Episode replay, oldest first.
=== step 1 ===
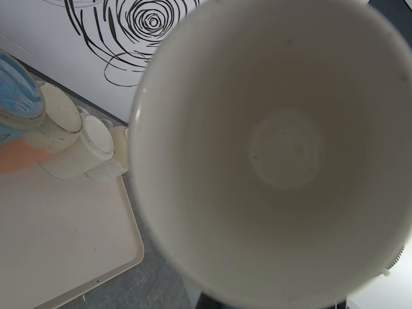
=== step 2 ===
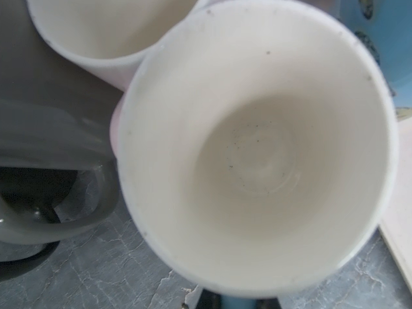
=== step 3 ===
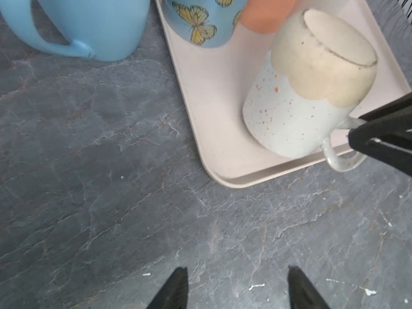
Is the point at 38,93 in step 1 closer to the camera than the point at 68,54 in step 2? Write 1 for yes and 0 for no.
0
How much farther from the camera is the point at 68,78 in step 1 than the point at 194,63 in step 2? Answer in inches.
18.7
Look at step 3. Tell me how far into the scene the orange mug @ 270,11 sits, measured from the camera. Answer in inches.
9.7
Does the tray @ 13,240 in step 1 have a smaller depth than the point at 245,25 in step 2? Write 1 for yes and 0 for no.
0
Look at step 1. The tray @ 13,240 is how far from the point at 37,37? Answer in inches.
13.5
